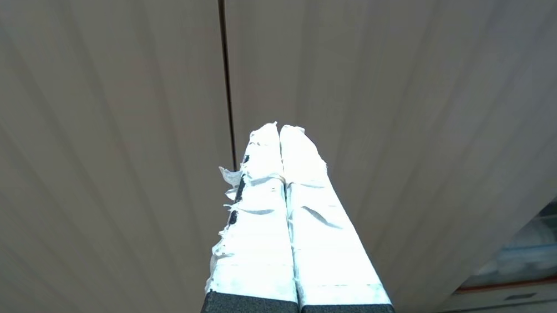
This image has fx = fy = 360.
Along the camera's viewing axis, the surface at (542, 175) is 45.4 cm out.
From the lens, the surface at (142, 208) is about 37.2 cm away.
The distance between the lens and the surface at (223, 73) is 26.3 cm.
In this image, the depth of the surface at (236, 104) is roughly 28.9 cm.
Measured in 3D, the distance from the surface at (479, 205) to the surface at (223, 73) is 39.4 cm.
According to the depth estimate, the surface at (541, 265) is 84.4 cm from the camera.
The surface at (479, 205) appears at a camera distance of 48.8 cm.
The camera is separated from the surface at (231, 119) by 30.1 cm.
